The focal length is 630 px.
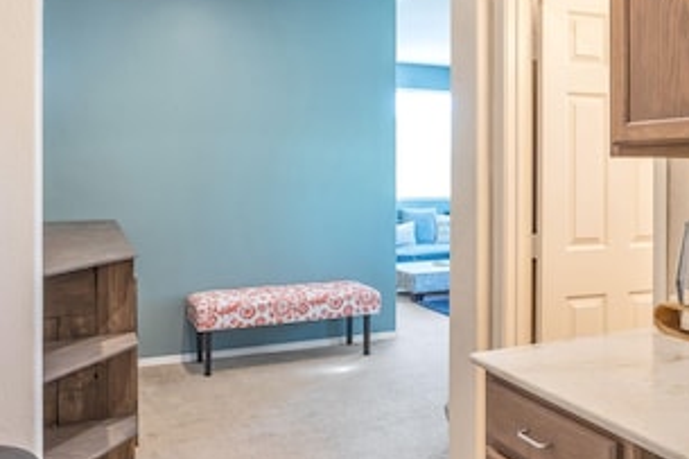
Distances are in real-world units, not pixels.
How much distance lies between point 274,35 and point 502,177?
3.05m

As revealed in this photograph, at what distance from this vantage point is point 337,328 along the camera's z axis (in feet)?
17.4

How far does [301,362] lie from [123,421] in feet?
6.35

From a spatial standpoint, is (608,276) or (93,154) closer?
(608,276)

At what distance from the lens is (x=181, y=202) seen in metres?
4.86

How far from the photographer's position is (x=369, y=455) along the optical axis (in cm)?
319

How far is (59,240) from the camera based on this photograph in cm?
348

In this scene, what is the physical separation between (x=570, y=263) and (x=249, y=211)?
3004mm

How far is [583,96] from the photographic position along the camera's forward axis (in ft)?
8.32

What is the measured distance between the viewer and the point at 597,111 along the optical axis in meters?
2.57

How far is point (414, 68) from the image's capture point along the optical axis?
27.7 ft

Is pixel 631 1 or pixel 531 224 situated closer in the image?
pixel 631 1

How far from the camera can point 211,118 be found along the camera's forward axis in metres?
4.86

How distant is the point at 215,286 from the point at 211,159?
967 mm

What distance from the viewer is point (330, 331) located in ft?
17.3

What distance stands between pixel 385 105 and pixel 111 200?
225cm

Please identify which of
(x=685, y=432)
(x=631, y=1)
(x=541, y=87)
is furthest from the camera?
(x=541, y=87)

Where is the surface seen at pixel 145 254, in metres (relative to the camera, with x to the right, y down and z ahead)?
(-1.43, 0.17, 4.76)

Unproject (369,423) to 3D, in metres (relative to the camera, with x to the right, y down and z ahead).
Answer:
(0.15, 1.07, 3.59)

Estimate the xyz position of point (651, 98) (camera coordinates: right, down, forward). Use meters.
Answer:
(0.74, -0.32, 1.45)

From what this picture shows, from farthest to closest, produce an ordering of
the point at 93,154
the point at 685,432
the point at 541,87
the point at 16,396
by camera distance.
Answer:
the point at 93,154, the point at 541,87, the point at 16,396, the point at 685,432

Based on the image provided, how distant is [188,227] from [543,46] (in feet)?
10.6
